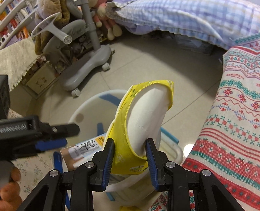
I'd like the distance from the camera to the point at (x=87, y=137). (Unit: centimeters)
~26.1 centimeters

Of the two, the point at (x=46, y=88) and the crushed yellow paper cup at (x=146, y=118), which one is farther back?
the point at (x=46, y=88)

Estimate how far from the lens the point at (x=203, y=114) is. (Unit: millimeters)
~454 millimeters

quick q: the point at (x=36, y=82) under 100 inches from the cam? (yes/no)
yes

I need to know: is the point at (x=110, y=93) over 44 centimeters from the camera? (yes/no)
no

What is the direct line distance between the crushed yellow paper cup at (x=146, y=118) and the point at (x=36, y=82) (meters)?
~1.483 meters

